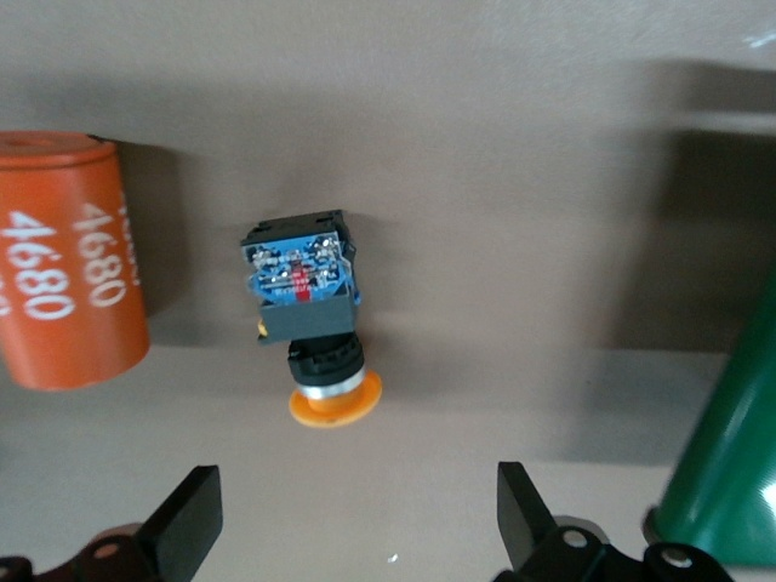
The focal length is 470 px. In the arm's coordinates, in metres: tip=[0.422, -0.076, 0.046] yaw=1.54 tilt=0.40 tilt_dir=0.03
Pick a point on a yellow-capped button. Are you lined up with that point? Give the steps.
Yellow-capped button: pixel (309, 309)
Going straight down, the gripper lands at: (365, 374)
Gap right in the picture ≈ -0.017 m
Gap up in the picture ≈ 0.051 m
Picture right, in the arm's axes = (cos(yaw), sin(yaw)) = (cos(1.54), sin(1.54)) = (0.031, 1.000)
Picture up, in the arm's axes = (-sin(yaw), cos(yaw)) = (-1.000, 0.031)
Move = gap right · picture right + gap up · picture up = -0.017 · (0.031, 1.000) + 0.051 · (-1.000, 0.031) = (-0.052, -0.015) m
Target = tip + move = (0.422, -0.076) + (-0.052, -0.015) = (0.370, -0.091) m
Distance to move = √((-0.052)² + (-0.015)²) = 0.054 m
Lined up (within 0.02 m)? 0.054 ≥ 0.02, so no
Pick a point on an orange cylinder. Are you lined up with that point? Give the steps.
Orange cylinder: pixel (67, 261)
Going straight down, the gripper lands at: (365, 374)
Gap right in the picture ≈ -0.088 m
Gap up in the picture ≈ 0.076 m
Picture right, in the arm's axes = (cos(yaw), sin(yaw)) = (cos(1.54), sin(1.54)) = (0.031, 1.000)
Picture up, in the arm's axes = (-sin(yaw), cos(yaw)) = (-1.000, 0.031)
Move = gap right · picture right + gap up · picture up = -0.088 · (0.031, 1.000) + 0.076 · (-1.000, 0.031) = (-0.079, -0.086) m
Target = tip + move = (0.422, -0.076) + (-0.079, -0.086) = (0.343, -0.162) m
Distance to move = √((-0.079)² + (-0.086)²) = 0.117 m
Lined up (within 0.02 m)? 0.117 ≥ 0.02, so no
